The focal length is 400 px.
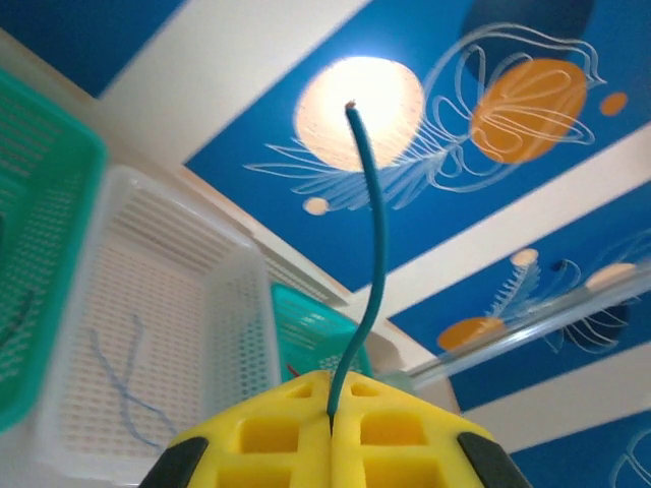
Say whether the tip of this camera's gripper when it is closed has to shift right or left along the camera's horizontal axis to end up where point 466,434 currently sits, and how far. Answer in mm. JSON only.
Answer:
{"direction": "right", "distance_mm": 21}

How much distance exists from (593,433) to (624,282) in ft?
1.064

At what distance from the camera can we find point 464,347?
1.003 metres

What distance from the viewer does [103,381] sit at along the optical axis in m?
0.430

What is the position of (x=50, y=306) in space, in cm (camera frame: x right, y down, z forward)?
(-22.8, 5.2, 32.8)

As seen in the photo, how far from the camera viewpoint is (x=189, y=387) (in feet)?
1.695

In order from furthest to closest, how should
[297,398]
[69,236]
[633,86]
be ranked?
[633,86]
[69,236]
[297,398]

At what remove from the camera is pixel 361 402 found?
0.075m

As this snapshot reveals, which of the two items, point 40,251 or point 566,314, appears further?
point 566,314

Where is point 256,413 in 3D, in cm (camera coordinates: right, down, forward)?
(-1.2, 3.1, 7.2)

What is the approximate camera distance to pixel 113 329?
0.472 m

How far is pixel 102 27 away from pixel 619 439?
3.474ft

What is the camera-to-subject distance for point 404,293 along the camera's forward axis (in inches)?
32.41

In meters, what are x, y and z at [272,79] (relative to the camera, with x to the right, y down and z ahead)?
(-0.066, -0.199, 0.486)

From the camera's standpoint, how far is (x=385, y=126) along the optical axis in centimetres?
54.9

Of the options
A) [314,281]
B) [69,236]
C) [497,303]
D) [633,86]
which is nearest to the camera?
[69,236]

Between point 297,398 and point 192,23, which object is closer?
point 297,398

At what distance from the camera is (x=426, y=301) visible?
0.853 metres

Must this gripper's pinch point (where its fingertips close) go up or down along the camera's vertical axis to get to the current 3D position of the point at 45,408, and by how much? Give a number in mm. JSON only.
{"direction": "down", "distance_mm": 85}

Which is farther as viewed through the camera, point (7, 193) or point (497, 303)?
point (497, 303)

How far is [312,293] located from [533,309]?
1.746ft

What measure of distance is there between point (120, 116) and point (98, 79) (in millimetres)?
47

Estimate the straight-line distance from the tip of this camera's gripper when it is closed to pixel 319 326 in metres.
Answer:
0.663

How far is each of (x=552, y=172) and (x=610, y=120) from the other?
0.104m

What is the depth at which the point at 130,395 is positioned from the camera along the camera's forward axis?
1.467 ft

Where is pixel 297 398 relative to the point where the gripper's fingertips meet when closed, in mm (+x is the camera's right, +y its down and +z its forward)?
(-7, -4, -15)

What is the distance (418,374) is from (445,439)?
1.061m
